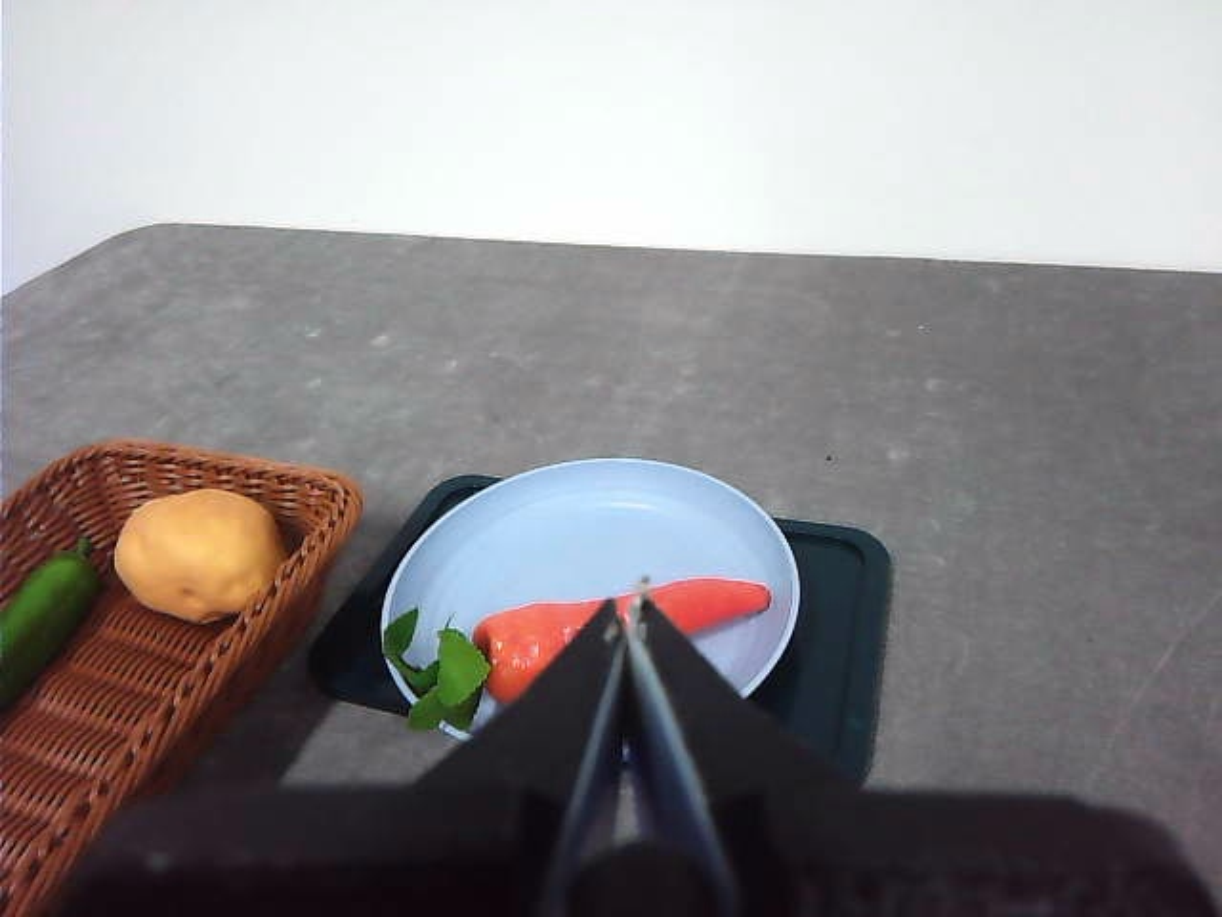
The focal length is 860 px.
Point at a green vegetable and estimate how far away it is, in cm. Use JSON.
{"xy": [39, 612], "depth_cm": 41.3}
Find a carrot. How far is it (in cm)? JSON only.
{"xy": [543, 631], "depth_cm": 37.4}
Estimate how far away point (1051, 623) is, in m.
0.409
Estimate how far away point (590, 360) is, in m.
0.643
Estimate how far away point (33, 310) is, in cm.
80.6
